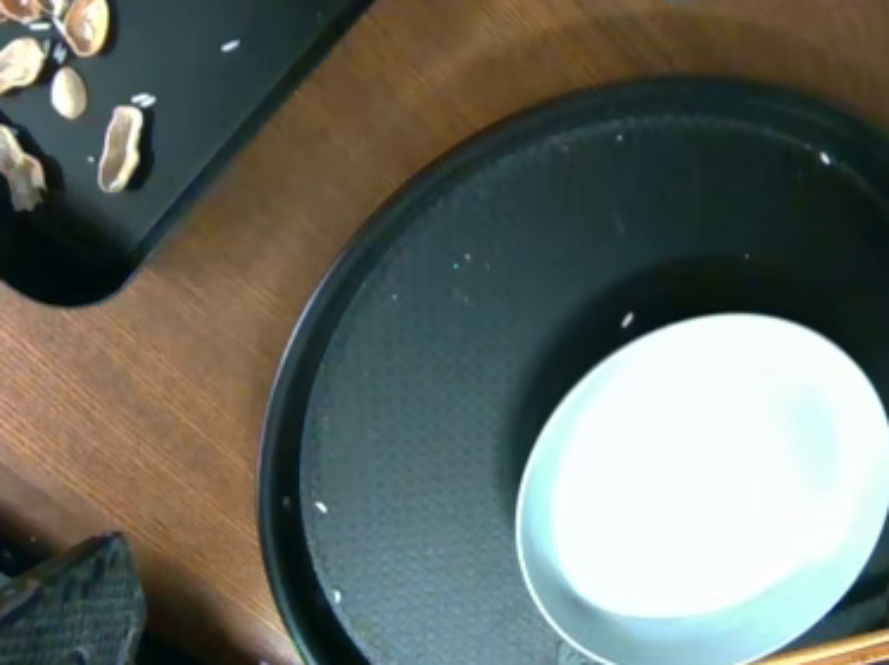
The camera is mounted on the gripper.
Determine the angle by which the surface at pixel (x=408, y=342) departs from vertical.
About 90 degrees.

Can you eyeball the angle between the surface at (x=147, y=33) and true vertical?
About 89 degrees.

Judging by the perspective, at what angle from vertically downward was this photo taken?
About 17 degrees.

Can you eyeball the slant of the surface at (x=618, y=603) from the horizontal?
About 1 degree.

